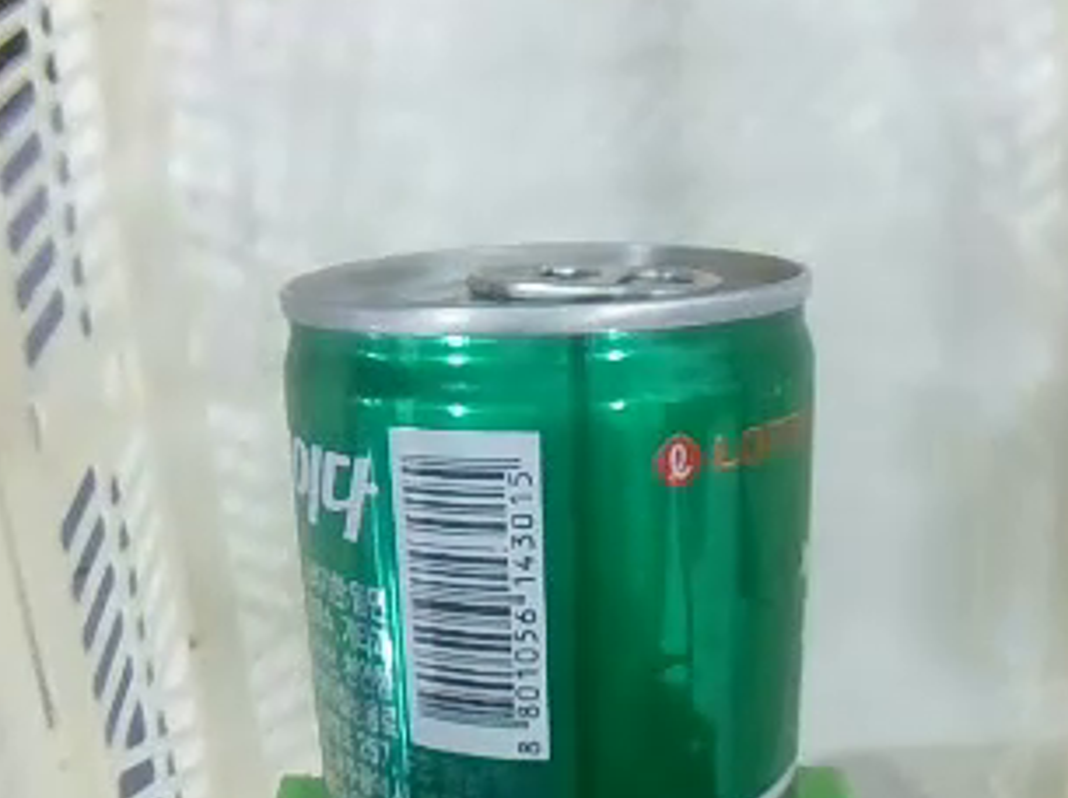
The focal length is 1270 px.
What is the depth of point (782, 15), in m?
0.269
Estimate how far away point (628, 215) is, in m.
0.287
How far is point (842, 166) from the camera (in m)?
0.279
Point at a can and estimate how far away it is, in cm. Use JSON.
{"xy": [548, 435], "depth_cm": 10.4}
